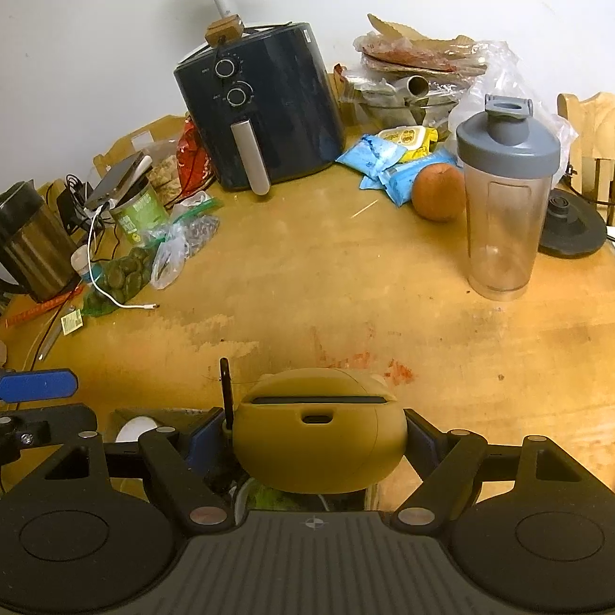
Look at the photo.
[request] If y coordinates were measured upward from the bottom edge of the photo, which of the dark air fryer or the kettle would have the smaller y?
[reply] the kettle
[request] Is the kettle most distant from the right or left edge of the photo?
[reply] right
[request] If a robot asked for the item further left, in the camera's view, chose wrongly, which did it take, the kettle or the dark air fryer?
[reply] the dark air fryer
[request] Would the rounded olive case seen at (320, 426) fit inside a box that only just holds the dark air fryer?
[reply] yes
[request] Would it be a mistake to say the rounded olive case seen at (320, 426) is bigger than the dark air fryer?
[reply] yes
